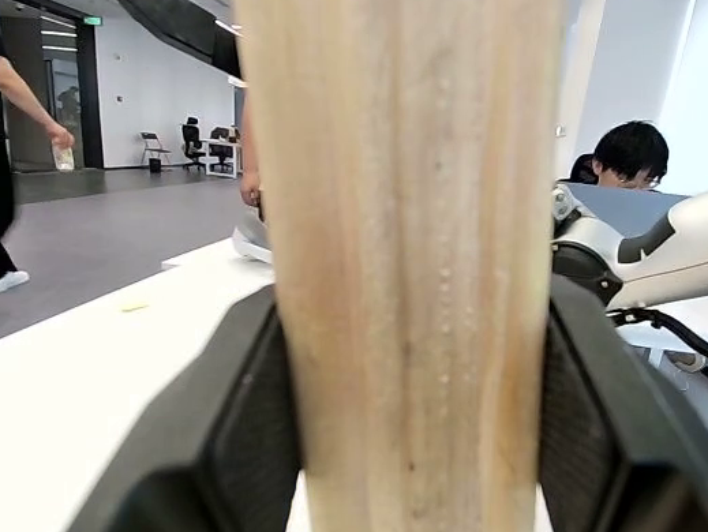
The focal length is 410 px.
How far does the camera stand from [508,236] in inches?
2.34

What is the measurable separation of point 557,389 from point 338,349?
0.035 m

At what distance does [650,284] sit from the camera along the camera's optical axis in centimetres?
27.9

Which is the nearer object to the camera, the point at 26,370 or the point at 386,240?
the point at 386,240

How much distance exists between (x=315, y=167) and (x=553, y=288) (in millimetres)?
47

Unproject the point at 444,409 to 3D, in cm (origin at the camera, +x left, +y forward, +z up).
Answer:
(-1.5, 6.7, -2.4)

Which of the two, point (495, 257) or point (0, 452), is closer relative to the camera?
point (495, 257)

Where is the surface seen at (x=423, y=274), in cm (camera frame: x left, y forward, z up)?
(-1.0, 6.1, -0.1)

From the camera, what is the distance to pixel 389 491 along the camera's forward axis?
74 millimetres

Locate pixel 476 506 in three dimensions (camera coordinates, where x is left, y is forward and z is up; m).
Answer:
(-0.022, 0.073, -0.043)

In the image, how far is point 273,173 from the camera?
6.4 cm

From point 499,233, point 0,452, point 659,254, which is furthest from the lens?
point 0,452

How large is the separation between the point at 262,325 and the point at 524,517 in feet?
0.200

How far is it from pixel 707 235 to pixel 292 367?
0.308 metres

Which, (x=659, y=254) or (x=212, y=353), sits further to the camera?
(x=659, y=254)

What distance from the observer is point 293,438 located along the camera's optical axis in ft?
0.248

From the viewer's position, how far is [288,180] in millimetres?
63

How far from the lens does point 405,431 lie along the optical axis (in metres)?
0.068

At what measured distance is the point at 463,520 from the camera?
7.3 centimetres

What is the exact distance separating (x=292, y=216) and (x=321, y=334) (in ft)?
0.064

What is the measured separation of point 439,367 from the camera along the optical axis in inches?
2.55

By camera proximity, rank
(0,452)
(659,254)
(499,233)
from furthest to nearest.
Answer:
(0,452), (659,254), (499,233)

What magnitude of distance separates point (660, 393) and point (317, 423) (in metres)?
0.053
